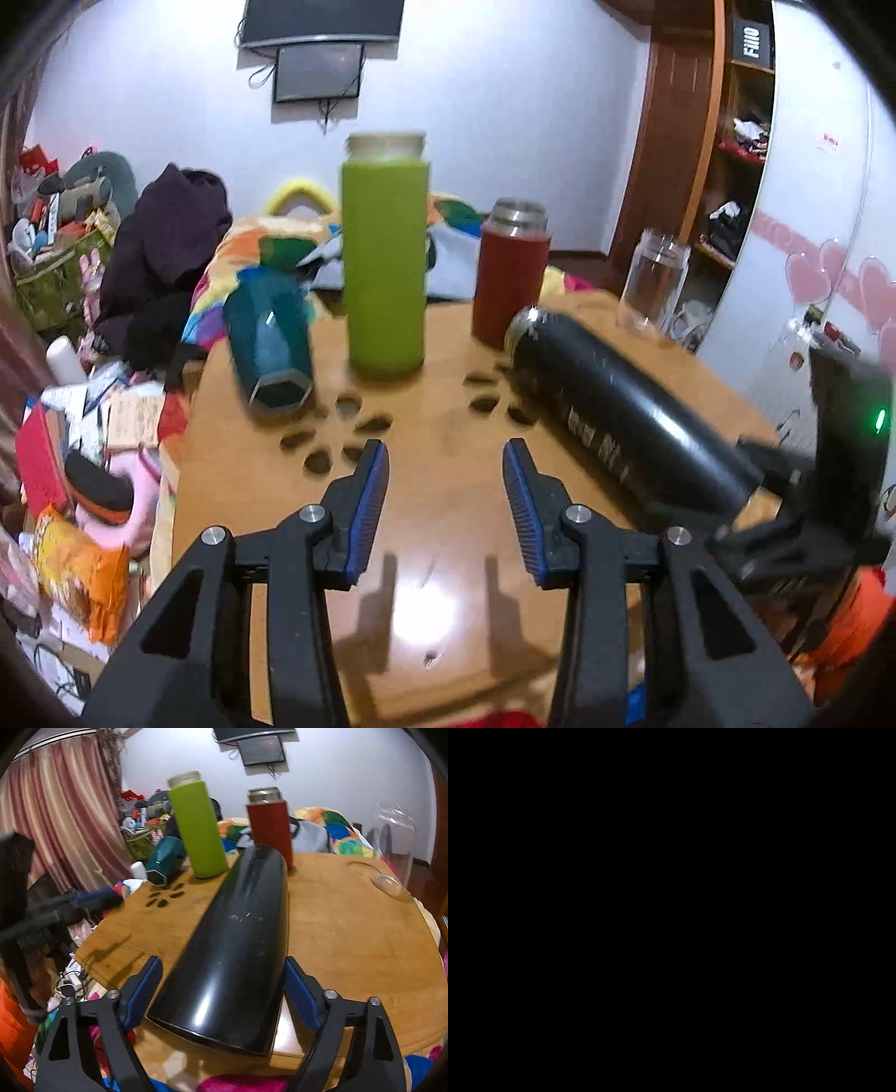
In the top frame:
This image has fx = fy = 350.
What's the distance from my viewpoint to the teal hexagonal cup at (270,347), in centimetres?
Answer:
20.7
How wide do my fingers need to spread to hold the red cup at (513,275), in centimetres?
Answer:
5.8
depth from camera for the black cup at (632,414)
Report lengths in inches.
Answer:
7.0
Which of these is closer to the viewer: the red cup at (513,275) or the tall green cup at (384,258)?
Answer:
tall green cup
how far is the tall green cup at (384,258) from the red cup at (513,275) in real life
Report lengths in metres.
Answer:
0.113
